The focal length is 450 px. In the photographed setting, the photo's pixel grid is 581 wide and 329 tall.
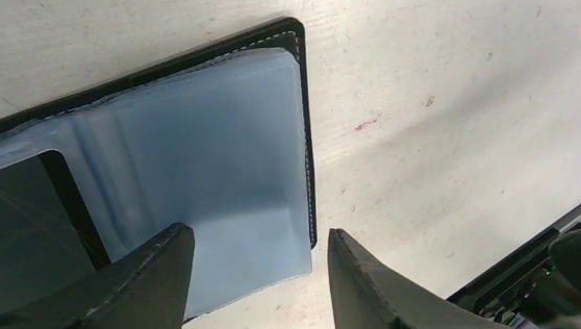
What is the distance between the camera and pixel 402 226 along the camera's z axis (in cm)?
25.8

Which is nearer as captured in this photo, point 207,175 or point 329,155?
point 207,175

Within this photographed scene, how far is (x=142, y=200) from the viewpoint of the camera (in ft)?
0.431

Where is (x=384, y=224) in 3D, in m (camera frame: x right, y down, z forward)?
(0.051, 0.033, 0.245)

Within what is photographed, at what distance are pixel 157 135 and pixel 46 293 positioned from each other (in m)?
0.055

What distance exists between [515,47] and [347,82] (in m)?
0.119

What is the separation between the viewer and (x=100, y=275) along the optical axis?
96 mm

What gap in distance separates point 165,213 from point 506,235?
326 mm

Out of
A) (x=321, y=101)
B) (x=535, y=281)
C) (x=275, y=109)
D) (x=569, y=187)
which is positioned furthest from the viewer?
(x=535, y=281)

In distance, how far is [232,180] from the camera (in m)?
0.144

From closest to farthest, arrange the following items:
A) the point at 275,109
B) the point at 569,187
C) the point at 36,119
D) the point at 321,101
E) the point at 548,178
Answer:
the point at 36,119, the point at 275,109, the point at 321,101, the point at 548,178, the point at 569,187

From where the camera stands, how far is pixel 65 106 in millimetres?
114

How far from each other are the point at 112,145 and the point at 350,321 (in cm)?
7.6

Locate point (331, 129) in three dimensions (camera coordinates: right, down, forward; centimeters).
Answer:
(1.6, -1.4, 18.3)

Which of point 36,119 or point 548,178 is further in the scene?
point 548,178

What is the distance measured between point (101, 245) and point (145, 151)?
0.031 meters

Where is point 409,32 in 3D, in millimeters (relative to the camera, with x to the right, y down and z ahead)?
(48, -53, 184)

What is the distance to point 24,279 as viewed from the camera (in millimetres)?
118

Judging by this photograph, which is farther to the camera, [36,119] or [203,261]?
[203,261]

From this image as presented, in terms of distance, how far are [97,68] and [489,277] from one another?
0.383m

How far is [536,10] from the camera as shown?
237mm

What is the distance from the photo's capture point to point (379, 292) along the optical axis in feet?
0.292

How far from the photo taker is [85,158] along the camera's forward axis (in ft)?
0.379
